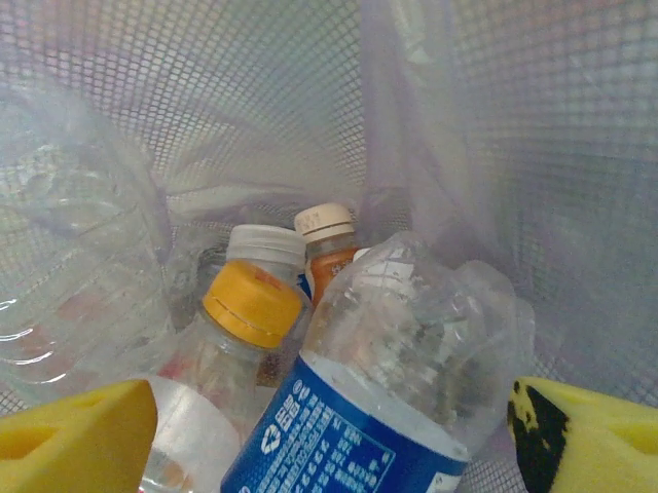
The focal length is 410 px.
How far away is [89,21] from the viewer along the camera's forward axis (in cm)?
11.2

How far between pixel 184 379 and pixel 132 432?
45 millimetres

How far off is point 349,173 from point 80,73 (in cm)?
10.8

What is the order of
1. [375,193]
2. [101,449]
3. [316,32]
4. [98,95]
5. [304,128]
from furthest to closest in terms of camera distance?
[375,193] → [304,128] → [98,95] → [316,32] → [101,449]

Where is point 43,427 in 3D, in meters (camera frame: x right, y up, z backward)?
(-0.049, -0.031, -0.070)

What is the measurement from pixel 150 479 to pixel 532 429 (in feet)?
0.34

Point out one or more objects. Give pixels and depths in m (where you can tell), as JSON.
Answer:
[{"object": "yellow-capped bottle", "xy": [252, 303], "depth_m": 0.127}, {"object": "blue-labelled bottle", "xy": [380, 390]}]

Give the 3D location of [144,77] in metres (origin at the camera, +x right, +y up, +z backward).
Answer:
(-0.061, 0.058, -0.136)

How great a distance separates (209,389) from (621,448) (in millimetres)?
108

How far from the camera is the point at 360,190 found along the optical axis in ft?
0.64

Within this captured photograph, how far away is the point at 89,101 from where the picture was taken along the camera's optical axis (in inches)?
5.37

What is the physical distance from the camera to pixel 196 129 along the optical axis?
16.9 centimetres

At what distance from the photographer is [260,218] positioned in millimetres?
231

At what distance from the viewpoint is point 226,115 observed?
161mm

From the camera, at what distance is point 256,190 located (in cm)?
21.8

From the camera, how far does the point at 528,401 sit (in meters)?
0.08

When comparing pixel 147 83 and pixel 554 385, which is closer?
pixel 554 385
